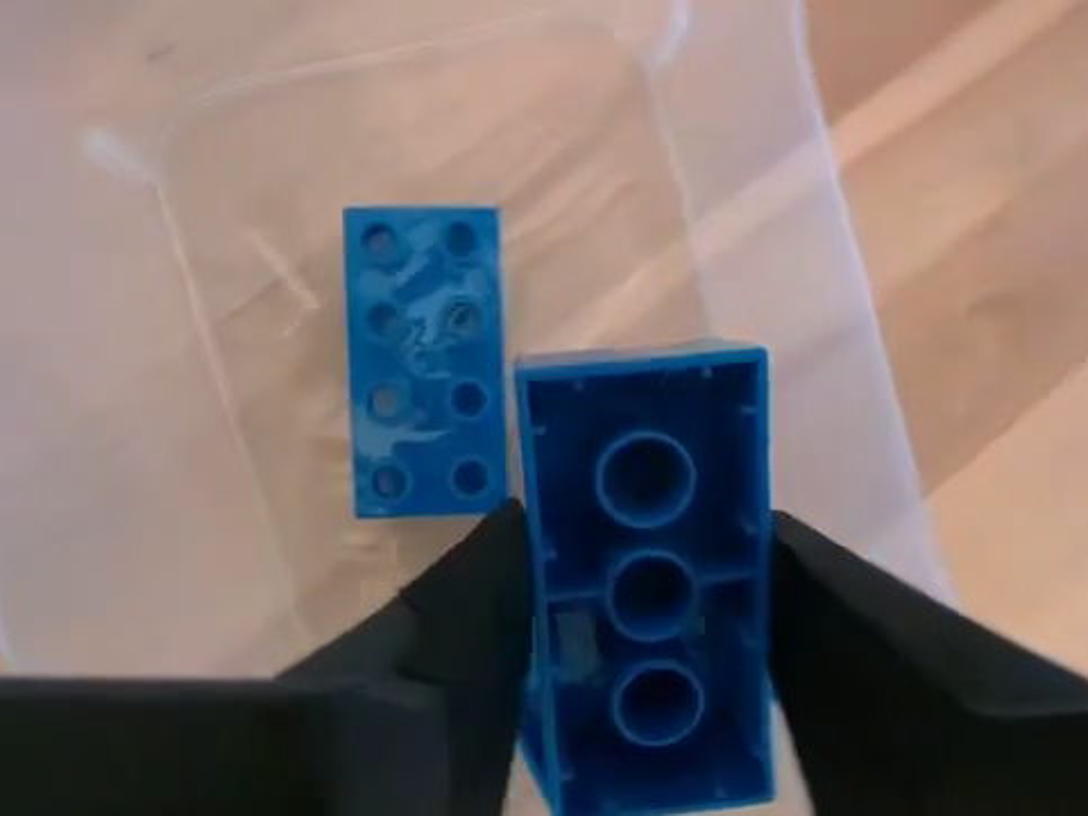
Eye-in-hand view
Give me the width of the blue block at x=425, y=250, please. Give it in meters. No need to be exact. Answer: approximately 0.04 meters
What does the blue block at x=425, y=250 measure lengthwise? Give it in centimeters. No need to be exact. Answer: approximately 7 centimeters
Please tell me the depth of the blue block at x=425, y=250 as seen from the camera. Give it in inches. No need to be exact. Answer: approximately 7 inches
